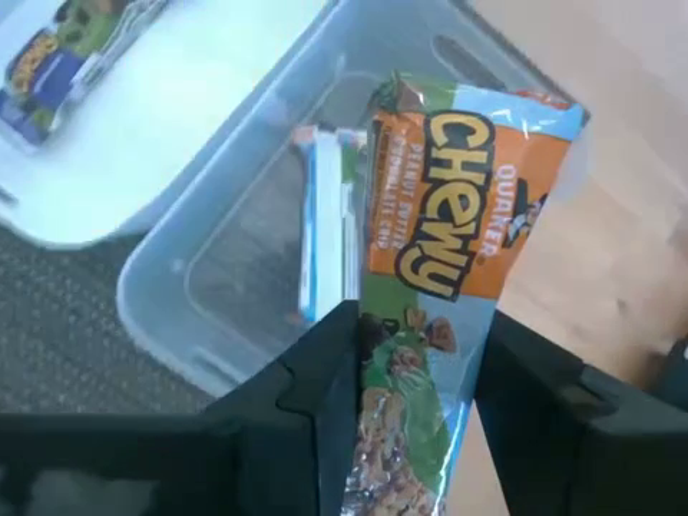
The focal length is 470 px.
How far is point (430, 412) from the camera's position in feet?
0.291

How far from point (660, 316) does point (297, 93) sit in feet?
0.954

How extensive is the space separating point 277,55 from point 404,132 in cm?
22.4

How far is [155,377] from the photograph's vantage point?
0.260 m

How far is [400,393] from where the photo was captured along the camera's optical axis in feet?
0.291

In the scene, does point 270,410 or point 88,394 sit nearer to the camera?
point 270,410

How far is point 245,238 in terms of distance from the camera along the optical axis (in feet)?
0.885

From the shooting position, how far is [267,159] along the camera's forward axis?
0.273m

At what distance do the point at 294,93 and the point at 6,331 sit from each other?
0.647 feet

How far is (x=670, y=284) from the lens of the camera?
12.63 inches

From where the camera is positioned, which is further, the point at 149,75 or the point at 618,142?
the point at 618,142

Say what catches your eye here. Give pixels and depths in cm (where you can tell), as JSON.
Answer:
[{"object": "blue bar", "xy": [326, 221], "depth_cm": 25.3}, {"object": "Chewy bar", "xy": [432, 273], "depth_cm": 8.2}, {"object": "clear tray", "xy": [217, 273]}]

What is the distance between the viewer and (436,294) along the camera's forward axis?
3.28 inches

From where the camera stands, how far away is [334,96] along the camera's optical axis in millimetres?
281

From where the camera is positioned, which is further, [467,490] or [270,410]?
[467,490]

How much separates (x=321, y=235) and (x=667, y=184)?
0.852 ft

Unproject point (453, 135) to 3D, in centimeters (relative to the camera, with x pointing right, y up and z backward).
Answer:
(1.8, 2.0, -7.6)

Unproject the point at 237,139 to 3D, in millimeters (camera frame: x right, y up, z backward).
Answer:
(-48, 53, -210)
